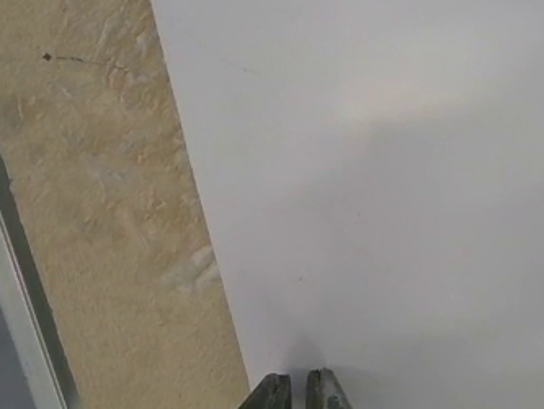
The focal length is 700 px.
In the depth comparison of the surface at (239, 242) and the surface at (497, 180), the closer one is the surface at (497, 180).
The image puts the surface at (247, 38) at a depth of 14 cm.
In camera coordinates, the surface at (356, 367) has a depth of 15 cm.
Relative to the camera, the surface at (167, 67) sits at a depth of 15 cm.
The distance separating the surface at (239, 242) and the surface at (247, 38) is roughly 4 cm.
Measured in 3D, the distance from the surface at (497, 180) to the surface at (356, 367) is 5 cm.
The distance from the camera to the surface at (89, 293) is 17 cm.
